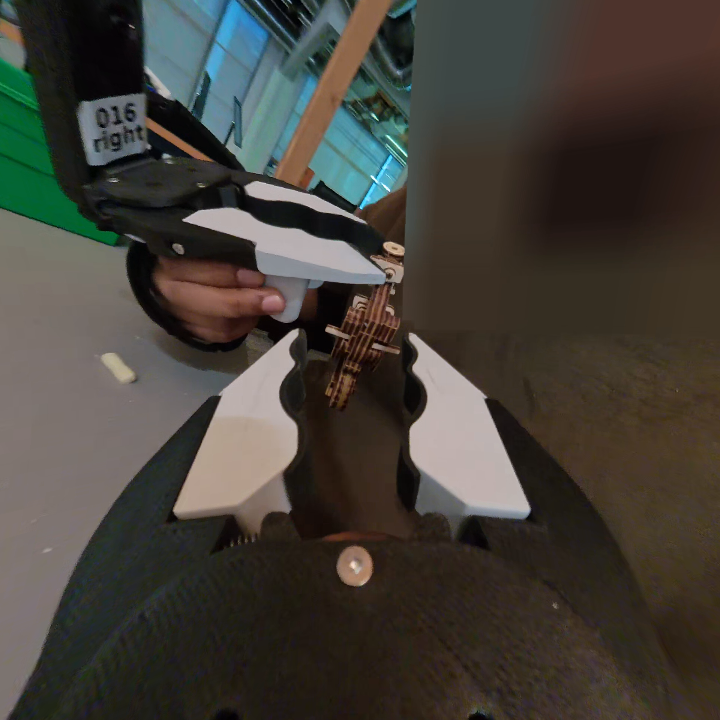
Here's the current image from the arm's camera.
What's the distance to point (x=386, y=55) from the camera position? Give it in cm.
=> 302.2
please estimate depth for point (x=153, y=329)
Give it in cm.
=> 27.8
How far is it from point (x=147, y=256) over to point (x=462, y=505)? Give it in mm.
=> 204
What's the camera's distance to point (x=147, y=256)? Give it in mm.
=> 175
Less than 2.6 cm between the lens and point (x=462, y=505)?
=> No
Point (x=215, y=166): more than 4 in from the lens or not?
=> Yes
